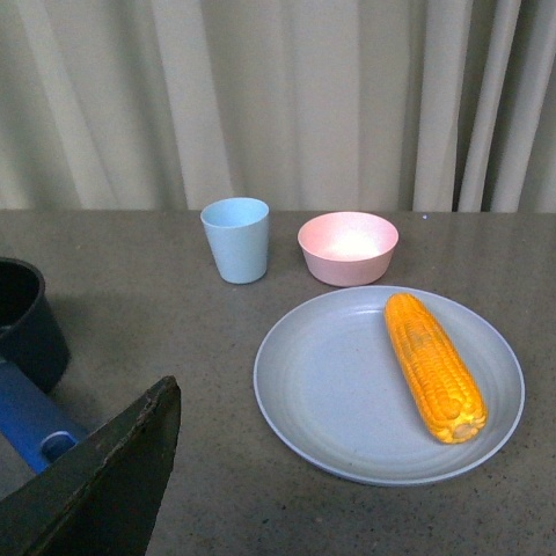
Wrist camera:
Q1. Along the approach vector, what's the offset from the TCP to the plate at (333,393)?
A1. 0.222 m.

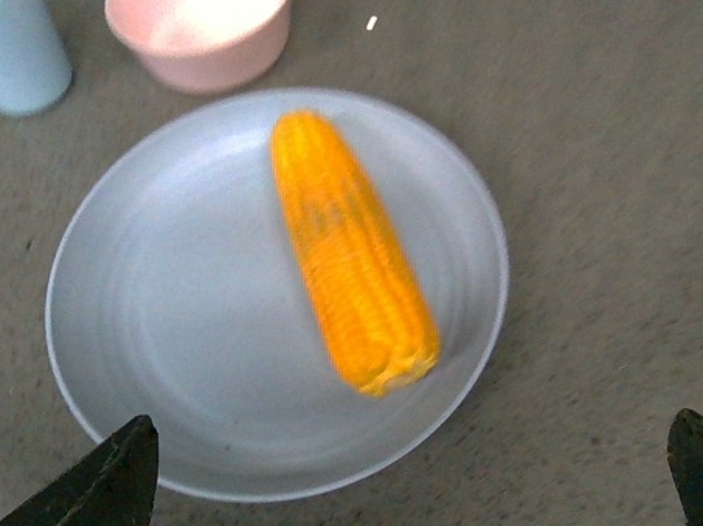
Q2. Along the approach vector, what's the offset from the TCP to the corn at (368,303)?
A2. 0.148 m.

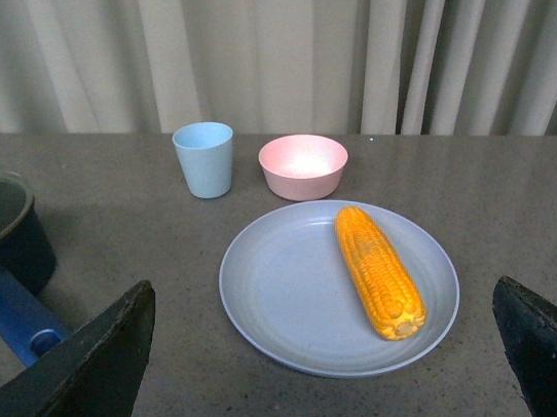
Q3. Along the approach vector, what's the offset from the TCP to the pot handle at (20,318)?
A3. 0.121 m.

